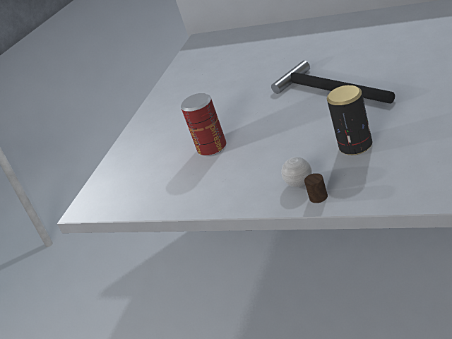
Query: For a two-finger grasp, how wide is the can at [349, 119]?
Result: About 0.06 metres, judging by the image.
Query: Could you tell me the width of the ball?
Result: About 0.05 metres.
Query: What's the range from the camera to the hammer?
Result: About 1.64 metres from the camera.
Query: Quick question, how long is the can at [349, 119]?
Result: That's around 0.13 metres.
